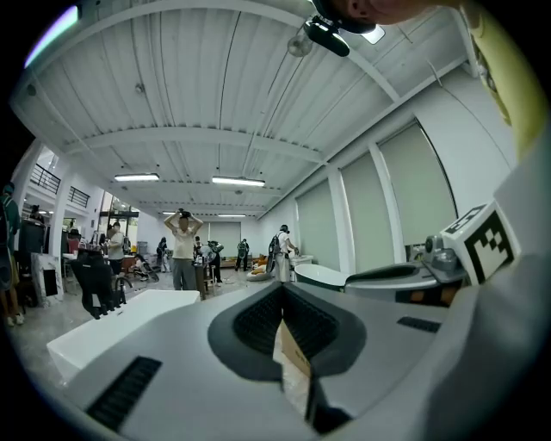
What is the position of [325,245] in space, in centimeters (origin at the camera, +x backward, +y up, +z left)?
(-290.1, -60.7, -110.4)

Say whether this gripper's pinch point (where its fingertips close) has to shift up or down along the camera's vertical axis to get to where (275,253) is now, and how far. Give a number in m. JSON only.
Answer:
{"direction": "down", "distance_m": 0.757}

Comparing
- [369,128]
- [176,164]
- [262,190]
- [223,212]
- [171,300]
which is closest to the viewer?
[171,300]

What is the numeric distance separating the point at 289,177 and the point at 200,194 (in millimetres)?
2900

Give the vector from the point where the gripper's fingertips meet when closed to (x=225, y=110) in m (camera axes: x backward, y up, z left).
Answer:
(-1.312, 1.560, 0.725)

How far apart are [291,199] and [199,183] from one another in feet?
9.112

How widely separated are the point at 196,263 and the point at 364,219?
358.5 centimetres

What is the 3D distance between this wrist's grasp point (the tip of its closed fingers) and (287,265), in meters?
3.024

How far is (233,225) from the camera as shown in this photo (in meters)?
5.580

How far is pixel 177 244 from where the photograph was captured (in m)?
2.048

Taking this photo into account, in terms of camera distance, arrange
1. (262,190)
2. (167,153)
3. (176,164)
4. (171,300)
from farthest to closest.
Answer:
(262,190), (176,164), (167,153), (171,300)

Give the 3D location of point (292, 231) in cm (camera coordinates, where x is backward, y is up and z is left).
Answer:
(-409.7, -38.9, -46.5)

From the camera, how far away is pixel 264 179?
3.483 m

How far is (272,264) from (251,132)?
8.977 ft

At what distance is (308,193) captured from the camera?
3476mm

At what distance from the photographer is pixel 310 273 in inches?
96.74

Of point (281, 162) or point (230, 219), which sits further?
point (230, 219)

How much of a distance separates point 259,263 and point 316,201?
337.9 centimetres

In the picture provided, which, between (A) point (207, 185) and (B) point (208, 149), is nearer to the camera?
(B) point (208, 149)

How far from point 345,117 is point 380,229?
185.6 cm

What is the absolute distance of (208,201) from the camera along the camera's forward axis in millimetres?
4457

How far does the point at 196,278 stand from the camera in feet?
7.278

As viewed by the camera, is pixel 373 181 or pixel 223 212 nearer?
pixel 373 181

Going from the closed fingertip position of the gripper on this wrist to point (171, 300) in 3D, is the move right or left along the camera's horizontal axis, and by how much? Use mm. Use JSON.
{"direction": "left", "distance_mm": 1106}

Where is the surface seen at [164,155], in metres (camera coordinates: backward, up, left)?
(-1.948, 1.274, 2.271)

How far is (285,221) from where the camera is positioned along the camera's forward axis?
4490mm

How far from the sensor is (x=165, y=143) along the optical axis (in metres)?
1.686
